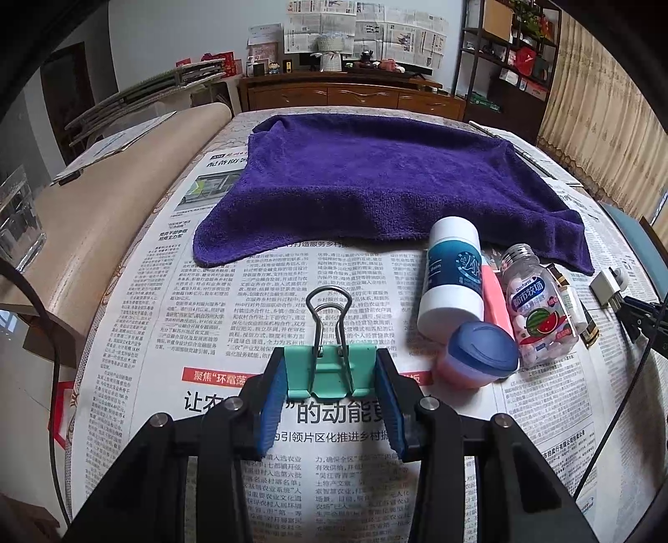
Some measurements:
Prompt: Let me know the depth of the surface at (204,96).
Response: About 1371 mm.

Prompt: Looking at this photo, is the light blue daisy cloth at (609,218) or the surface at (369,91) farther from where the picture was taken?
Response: Light blue daisy cloth not found.

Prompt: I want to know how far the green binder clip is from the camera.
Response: About 110 mm.

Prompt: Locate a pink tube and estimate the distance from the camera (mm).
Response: (495,293), 141 mm

